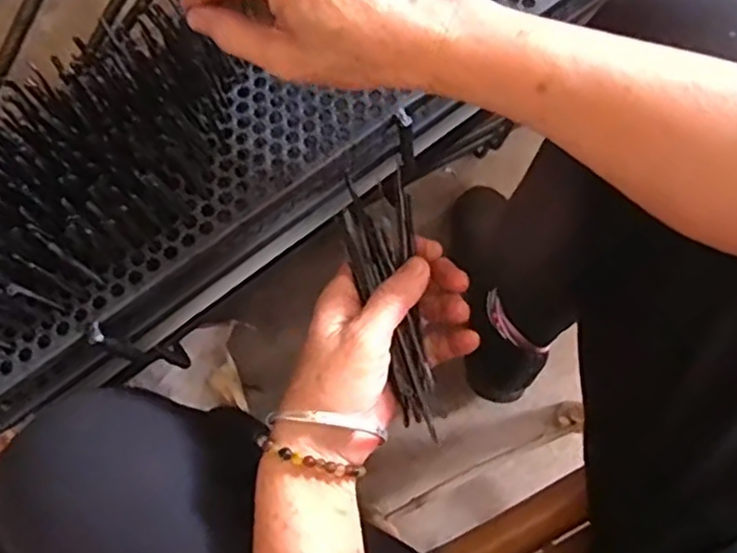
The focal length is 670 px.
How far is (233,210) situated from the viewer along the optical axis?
14.82 inches

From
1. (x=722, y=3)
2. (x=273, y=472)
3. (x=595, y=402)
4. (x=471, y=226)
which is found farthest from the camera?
(x=471, y=226)

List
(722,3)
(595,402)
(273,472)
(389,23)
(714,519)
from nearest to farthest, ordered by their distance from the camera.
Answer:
(389,23), (273,472), (722,3), (714,519), (595,402)

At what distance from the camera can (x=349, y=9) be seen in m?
0.29

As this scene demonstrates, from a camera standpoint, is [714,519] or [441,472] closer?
[714,519]

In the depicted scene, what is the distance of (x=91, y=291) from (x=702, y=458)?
0.38 m

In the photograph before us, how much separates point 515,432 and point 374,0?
0.60m

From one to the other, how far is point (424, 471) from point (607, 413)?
362 mm

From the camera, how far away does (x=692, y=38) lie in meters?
0.39

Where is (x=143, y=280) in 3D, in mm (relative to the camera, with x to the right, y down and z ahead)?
(-124, 2, 370)

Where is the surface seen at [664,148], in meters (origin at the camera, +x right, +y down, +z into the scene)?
(0.133, -0.057, 0.299)

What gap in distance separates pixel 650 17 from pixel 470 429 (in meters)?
0.52

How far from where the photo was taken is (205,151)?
1.281 feet

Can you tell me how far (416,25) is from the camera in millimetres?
298

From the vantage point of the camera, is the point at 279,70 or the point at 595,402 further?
the point at 595,402

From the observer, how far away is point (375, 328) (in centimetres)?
33.8

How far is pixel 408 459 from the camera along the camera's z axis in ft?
2.57

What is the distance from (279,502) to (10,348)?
171mm

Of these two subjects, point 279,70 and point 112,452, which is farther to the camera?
point 112,452

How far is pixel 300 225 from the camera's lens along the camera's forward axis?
1.435 ft

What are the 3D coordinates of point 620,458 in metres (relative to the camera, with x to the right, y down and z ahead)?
(0.170, 0.123, 0.451)

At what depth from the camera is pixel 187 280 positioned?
411mm

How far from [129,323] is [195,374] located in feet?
1.30
